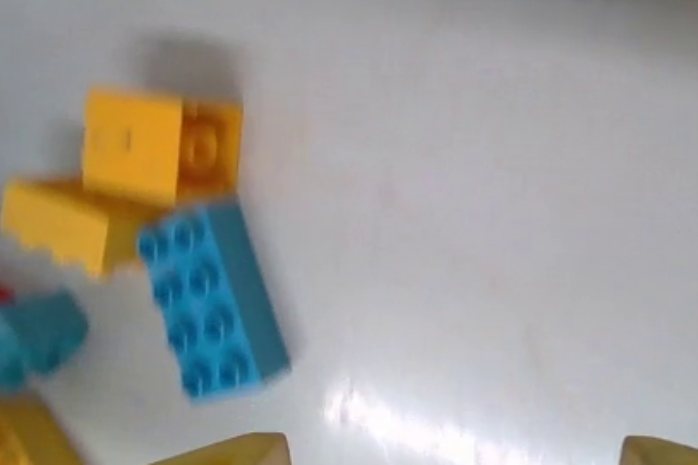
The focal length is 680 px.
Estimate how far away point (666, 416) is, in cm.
20.0
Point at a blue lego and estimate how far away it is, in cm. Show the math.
Position in the image: (211, 295)
Edge pixels: (183, 212), (241, 389)
Apparent size = sqrt((241 - 183)^2 + (389 - 212)^2) = 186 px
True size ≈ 6.2 cm
Distance = focal length * true size / apparent size = 680 * 6.2 / 186 = 22.7 cm
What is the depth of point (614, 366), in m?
0.204
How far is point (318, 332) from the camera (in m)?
0.236
